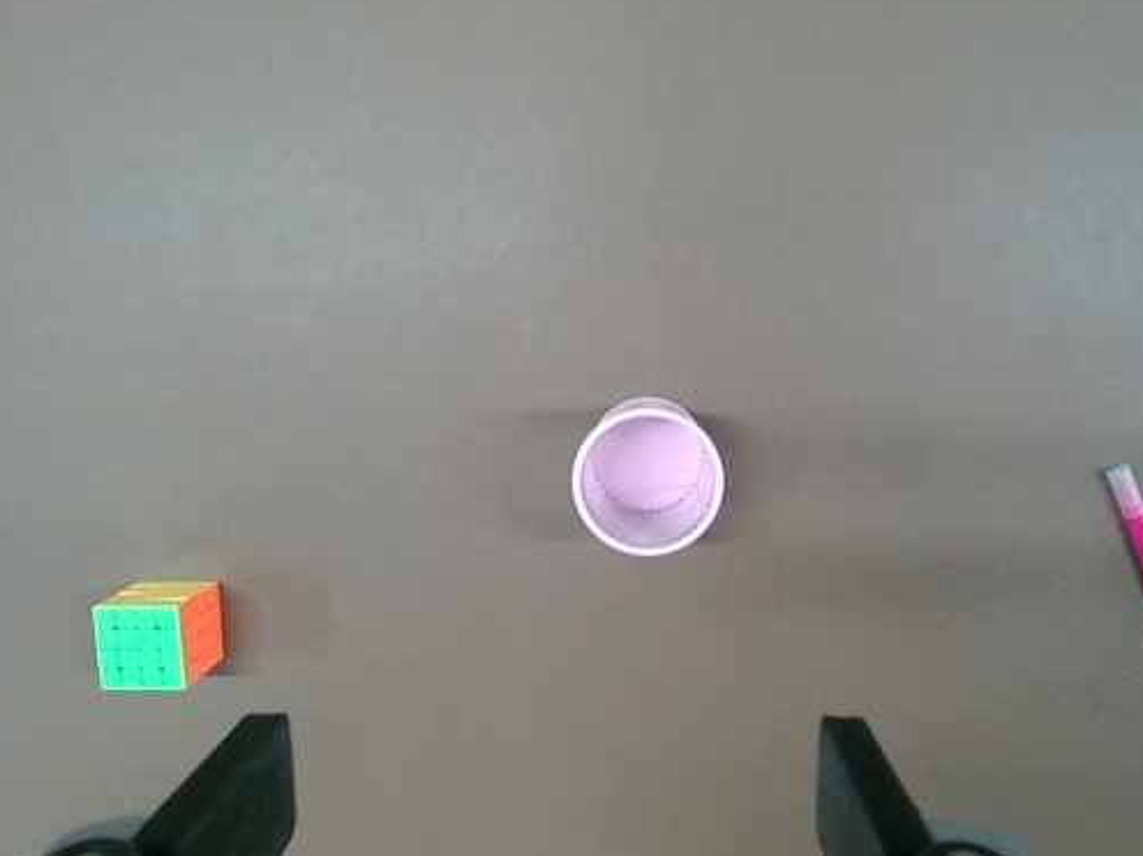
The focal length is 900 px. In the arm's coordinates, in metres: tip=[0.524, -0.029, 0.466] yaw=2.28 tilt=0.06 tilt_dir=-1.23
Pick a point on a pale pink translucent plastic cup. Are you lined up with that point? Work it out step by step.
Pale pink translucent plastic cup: pixel (647, 476)
Going straight down, the gripper lands at: (633, 483)
Offset right in the picture ≈ 0.009 m
Offset up in the picture ≈ 0.004 m
Picture right, in the arm's axes = (cos(yaw), sin(yaw)) = (cos(2.28), sin(2.28)) = (-0.651, 0.759)
Picture up, in the arm's axes = (-sin(yaw), cos(yaw)) = (-0.759, -0.651)
Move = offset right · picture right + offset up · picture up = 0.009 · (-0.651, 0.759) + 0.004 · (-0.759, -0.651) = (-0.009, 0.004) m
Goal = tip + move = (0.524, -0.029) + (-0.009, 0.004) = (0.515, -0.025) m
Distance to move = √((-0.009)² + 0.004²) = 0.010 m
Lined up (within 0.02 m)? 0.010 < 0.02, so yes
